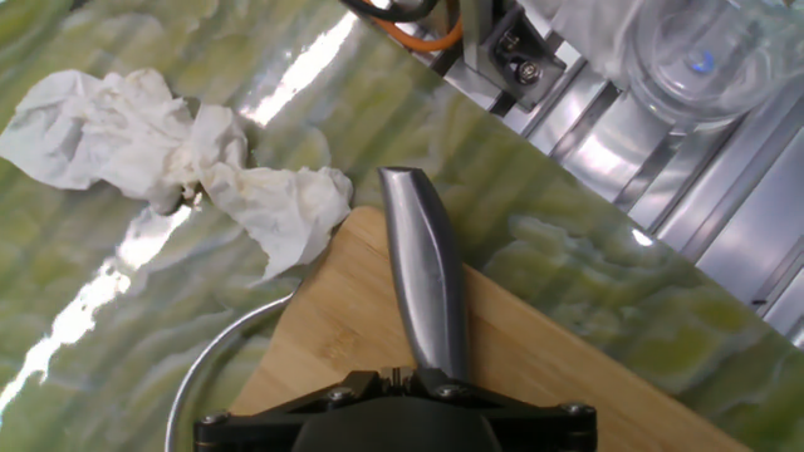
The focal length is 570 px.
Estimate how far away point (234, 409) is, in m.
0.282
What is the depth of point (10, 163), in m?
0.333
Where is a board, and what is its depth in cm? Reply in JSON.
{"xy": [339, 337], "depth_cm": 28.0}
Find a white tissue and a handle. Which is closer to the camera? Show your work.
White tissue: pixel (107, 129), depth ≈ 31.1 cm
Handle: pixel (425, 258), depth ≈ 25.1 cm
Comparison: 25.1 < 31.1
Closer: handle
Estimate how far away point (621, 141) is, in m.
0.292
